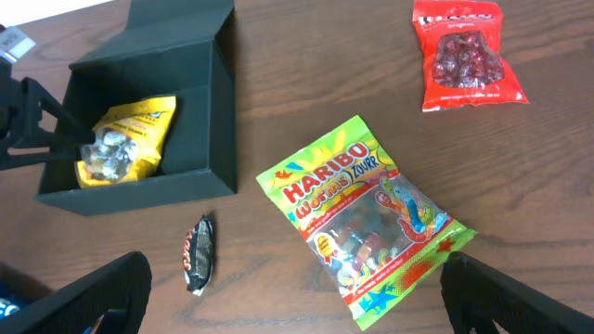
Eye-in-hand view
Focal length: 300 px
The gummy bag at (380,236) is positioned to the gripper's right.
Only counting the approach direction, the gummy bag at (380,236) is forward of the fingertip plane by 17 centimeters.
